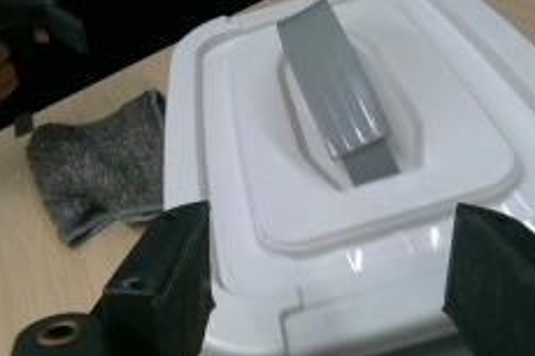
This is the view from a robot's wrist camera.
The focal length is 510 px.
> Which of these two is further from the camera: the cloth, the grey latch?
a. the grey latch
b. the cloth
b. the cloth
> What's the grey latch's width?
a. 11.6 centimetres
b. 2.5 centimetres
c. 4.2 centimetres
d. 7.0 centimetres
b. 2.5 centimetres
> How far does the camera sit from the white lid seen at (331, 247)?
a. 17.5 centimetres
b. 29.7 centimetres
a. 17.5 centimetres
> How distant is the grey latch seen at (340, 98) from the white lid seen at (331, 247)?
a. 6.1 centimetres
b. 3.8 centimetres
a. 6.1 centimetres
